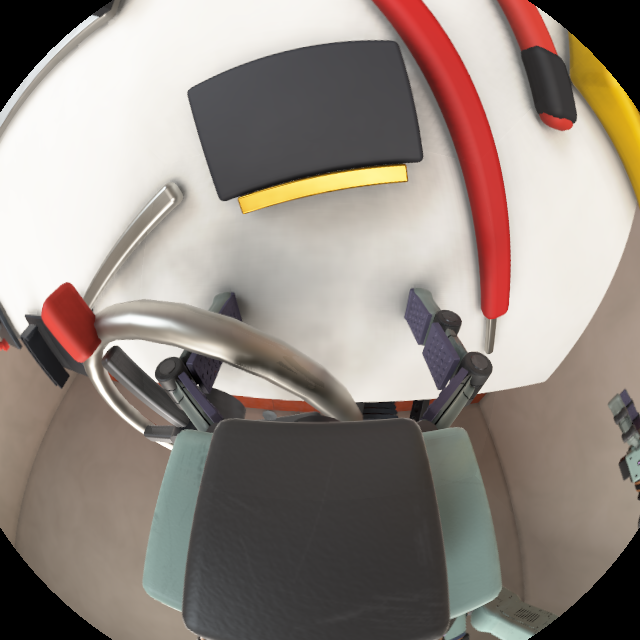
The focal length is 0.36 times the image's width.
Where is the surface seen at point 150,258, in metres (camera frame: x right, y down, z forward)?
(-0.109, -0.040, 0.117)

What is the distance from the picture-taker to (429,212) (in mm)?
102

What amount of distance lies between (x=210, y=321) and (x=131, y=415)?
0.155 m

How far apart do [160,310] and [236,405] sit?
3.42 inches

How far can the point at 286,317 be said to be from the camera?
146mm

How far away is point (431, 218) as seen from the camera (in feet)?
0.341

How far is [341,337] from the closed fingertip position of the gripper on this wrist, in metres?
0.031

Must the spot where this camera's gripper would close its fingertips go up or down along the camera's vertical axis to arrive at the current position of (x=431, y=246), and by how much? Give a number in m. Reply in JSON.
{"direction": "up", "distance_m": 0.031}

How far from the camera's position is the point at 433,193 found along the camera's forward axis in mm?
95

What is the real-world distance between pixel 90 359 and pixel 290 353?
117 millimetres

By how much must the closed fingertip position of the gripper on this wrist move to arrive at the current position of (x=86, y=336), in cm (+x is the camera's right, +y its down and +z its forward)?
(-10.0, 1.7, -7.9)

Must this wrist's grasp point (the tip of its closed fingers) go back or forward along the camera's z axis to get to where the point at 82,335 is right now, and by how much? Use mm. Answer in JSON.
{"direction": "back", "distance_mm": 81}

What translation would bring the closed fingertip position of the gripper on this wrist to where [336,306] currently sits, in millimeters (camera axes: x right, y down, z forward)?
(9, 2, 1)

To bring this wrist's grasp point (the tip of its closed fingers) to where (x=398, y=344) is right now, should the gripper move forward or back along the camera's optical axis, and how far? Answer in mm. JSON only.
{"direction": "forward", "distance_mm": 22}

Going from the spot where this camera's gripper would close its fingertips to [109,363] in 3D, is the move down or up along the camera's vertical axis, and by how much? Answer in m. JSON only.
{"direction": "down", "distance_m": 0.030}

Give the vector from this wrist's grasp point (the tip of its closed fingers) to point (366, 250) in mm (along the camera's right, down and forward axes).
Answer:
(23, -27, -22)

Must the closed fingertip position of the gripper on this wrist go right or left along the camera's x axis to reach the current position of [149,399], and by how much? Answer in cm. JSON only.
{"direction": "left", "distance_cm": 8.8}

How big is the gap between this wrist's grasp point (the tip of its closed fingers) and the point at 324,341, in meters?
0.032

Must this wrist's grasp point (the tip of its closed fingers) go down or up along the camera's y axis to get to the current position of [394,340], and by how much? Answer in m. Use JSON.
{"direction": "down", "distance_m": 0.025}

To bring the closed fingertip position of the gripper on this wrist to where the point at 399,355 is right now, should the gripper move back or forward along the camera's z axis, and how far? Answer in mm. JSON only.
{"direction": "forward", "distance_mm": 29}
